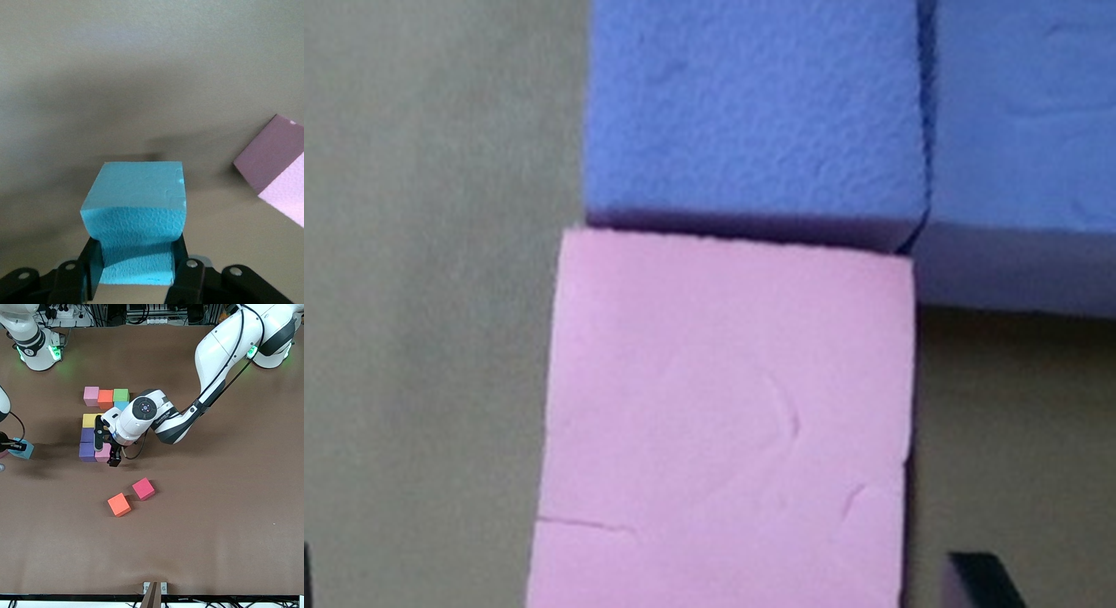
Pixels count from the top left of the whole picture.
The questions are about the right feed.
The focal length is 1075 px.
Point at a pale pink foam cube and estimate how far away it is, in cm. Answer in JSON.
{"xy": [722, 449], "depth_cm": 17.0}
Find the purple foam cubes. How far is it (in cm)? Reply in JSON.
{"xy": [757, 75], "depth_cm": 18.8}
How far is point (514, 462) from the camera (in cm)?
22.8
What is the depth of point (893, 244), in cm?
19.3
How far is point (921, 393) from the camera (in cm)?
23.1
